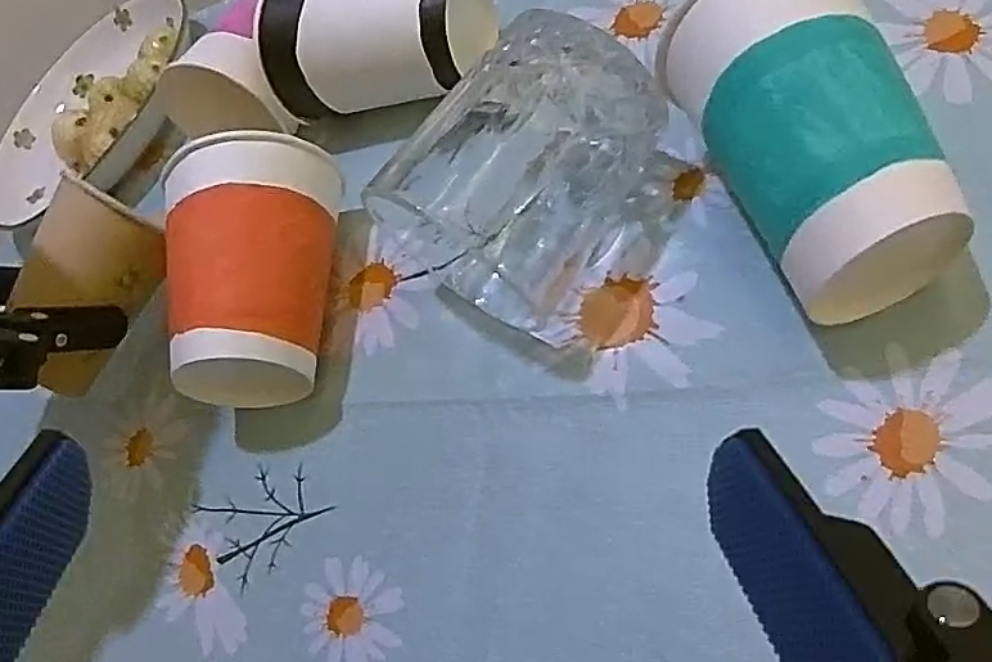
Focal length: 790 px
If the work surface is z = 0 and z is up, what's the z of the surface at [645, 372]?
0.0 centimetres
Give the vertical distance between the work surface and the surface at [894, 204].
5.3 centimetres
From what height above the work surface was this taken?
22.1 centimetres
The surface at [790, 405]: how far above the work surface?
0.0 centimetres
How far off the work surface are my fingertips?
11.5 centimetres
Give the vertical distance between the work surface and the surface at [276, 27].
6.5 centimetres
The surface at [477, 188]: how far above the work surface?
5.7 centimetres
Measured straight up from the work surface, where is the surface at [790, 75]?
6.2 centimetres
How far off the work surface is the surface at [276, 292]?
4.0 centimetres
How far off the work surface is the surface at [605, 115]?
4.3 centimetres
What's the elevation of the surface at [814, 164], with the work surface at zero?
5.5 centimetres
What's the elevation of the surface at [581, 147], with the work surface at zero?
3.7 centimetres
